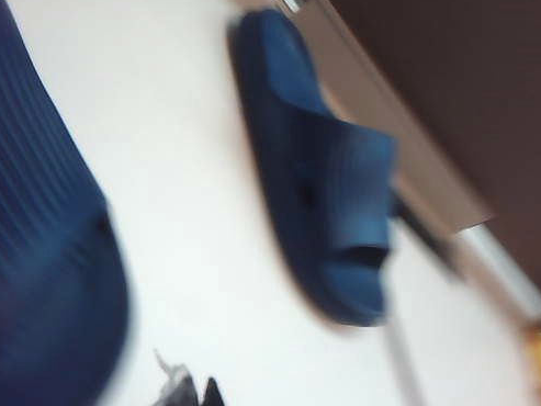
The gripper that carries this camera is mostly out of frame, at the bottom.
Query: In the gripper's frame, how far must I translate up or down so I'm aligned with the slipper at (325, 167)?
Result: Down by 3.1 inches.
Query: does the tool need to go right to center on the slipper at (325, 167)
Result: Yes.
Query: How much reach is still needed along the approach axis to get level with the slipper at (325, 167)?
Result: 10.5 inches.
